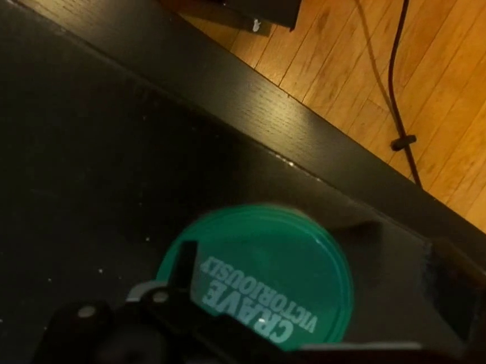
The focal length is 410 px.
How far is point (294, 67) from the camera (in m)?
0.89
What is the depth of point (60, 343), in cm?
9.4
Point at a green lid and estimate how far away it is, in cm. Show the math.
Location: (271, 274)
Edges: (186, 229), (352, 310)
Size in pixels = √((352 − 186)² + (310 − 229)²) = 185 px
Physical size ≈ 8.3 cm
Distance = focal length × physical size ÷ size in pixels = 410 × 8.3 ÷ 185 = 18.4 cm
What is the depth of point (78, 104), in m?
0.16
